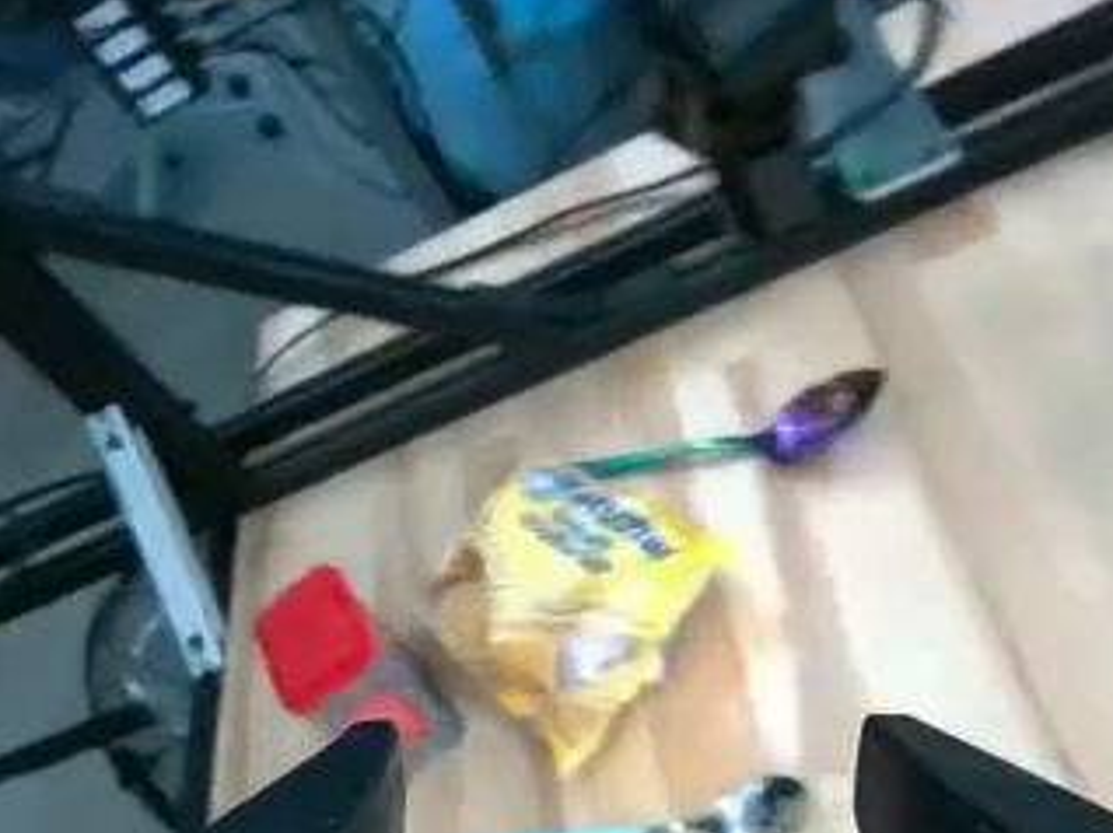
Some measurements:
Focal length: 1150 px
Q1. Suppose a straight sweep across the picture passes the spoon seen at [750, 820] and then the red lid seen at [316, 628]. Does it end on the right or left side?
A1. left

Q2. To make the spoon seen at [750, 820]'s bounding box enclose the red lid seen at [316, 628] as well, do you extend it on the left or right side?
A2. left

